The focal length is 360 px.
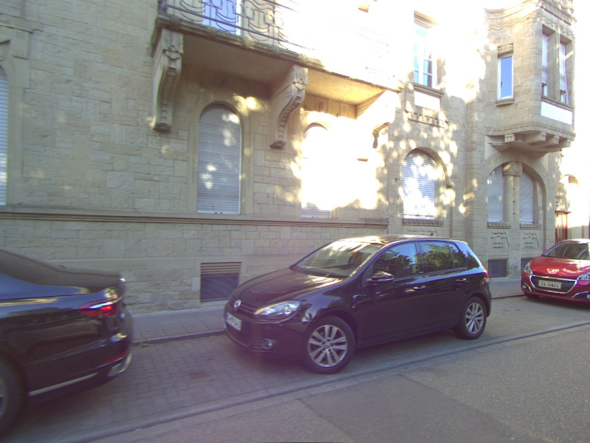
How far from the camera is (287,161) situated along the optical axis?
25.5ft

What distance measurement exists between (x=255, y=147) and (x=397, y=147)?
425 cm

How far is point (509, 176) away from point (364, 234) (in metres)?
6.51

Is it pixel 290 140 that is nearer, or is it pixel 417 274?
pixel 417 274

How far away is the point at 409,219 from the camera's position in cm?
994

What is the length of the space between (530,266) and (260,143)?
6.88 meters

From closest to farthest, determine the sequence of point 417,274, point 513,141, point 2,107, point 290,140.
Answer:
point 417,274, point 2,107, point 290,140, point 513,141

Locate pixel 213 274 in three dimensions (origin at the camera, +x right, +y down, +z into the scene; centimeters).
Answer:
(-157, 99, 704)

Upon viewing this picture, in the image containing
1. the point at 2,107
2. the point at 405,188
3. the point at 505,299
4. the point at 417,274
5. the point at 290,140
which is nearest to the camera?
the point at 417,274

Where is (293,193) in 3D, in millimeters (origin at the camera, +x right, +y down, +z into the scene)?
(-33, -583, 7846)

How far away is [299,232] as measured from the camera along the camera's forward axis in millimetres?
7837

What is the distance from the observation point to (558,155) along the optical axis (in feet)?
45.1

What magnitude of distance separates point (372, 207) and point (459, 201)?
12.2 feet

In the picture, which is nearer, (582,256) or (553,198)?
(582,256)

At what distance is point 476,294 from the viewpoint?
18.5 feet

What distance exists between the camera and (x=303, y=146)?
8.24 meters

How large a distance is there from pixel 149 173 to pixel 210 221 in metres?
1.32

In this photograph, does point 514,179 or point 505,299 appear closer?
point 505,299

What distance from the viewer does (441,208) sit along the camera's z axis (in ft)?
34.9

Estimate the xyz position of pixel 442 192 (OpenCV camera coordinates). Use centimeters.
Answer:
(439, -82, 1070)

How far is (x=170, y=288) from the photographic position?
6517 millimetres

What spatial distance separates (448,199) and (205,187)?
7323 millimetres

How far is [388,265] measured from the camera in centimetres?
605
